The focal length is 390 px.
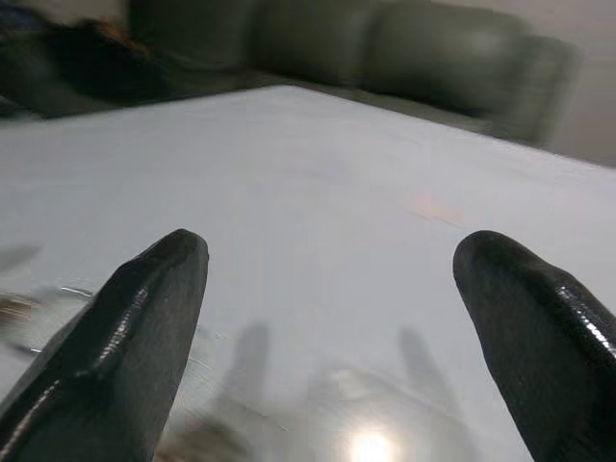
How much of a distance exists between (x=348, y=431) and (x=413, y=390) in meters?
0.043

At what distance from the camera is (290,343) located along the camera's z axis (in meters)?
0.209

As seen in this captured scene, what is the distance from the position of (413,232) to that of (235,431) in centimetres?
23.1

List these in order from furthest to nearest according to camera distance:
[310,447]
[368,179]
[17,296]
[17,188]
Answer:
[368,179] → [17,188] → [17,296] → [310,447]

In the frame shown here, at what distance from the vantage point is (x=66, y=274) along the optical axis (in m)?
0.228

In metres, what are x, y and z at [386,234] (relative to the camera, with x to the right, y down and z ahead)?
(0.068, 0.006, 0.331)

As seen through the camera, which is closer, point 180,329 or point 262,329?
point 180,329

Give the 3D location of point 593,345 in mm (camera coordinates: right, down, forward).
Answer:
(44, 18, 60)

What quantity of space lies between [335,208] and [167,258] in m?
0.286

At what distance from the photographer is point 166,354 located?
2.87 inches

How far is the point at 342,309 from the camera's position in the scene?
238 millimetres

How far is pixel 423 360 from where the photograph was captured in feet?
0.693

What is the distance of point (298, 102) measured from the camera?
0.897 m

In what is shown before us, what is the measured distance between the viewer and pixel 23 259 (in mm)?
235

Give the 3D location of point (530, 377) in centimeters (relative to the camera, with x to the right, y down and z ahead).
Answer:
(4.2, 2.8, 7.2)

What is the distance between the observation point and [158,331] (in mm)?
69

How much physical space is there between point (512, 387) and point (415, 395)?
0.124m

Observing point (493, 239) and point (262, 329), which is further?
point (262, 329)

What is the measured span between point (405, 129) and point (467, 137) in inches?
5.99

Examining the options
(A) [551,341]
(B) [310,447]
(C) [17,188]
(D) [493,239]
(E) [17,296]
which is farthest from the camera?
(C) [17,188]

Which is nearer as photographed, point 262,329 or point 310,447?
point 310,447

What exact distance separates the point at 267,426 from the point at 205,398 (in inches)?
1.19

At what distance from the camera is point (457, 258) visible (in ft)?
0.339
